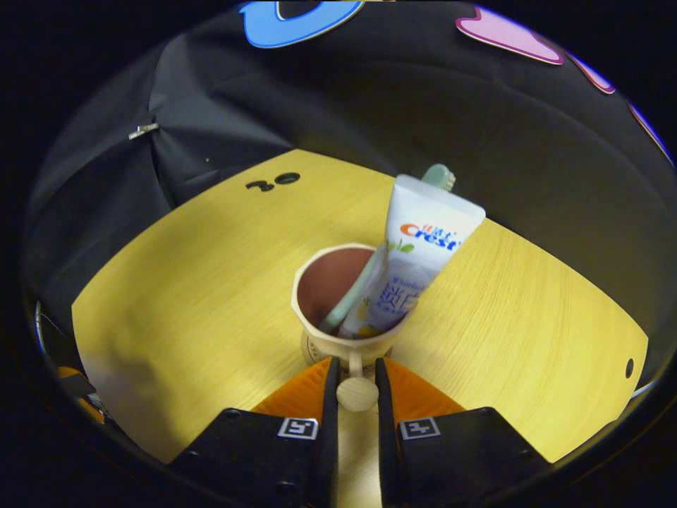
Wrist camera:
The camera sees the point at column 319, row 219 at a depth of 344 mm.
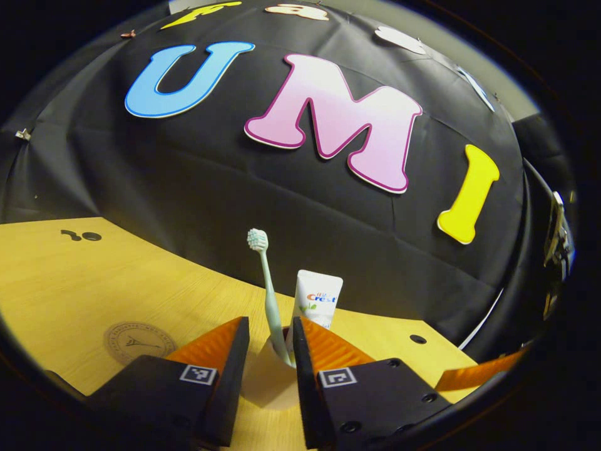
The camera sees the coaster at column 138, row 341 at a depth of 141 mm.
